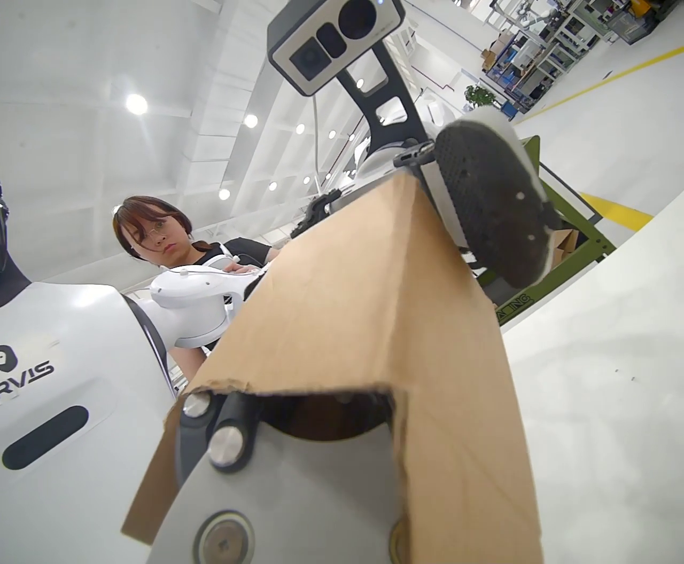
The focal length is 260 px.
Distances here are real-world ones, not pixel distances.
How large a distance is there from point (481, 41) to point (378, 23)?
5478 millimetres

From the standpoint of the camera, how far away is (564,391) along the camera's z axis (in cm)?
30.9

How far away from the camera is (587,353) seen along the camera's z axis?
0.31 metres

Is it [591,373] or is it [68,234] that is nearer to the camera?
[591,373]

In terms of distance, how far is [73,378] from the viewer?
225 millimetres

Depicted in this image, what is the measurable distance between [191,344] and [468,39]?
18.277ft

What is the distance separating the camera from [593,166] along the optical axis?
1489mm

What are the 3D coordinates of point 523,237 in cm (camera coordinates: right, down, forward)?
(5.8, -1.0, 7.4)

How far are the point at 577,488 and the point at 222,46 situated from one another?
4.55 m

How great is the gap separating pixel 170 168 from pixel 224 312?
4423mm

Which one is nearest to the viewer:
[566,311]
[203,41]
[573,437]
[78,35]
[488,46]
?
[573,437]

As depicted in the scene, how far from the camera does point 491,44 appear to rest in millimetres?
3632

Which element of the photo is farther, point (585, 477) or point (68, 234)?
point (68, 234)

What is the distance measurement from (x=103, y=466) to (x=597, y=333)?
1.960 ft

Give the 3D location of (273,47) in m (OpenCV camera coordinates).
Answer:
(-0.030, -0.115, 0.123)

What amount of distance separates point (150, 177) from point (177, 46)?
1.77 meters

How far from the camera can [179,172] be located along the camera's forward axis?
12.976 feet

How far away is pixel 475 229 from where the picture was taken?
0.08m

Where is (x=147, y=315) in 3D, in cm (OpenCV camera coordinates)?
(-26.6, 6.2, 35.7)

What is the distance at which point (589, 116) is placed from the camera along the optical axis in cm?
192.1

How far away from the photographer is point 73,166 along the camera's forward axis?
113.73 inches

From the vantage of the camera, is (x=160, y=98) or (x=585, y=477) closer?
(x=585, y=477)

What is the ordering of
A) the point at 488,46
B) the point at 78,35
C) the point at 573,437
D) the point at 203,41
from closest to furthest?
the point at 573,437 → the point at 78,35 → the point at 203,41 → the point at 488,46
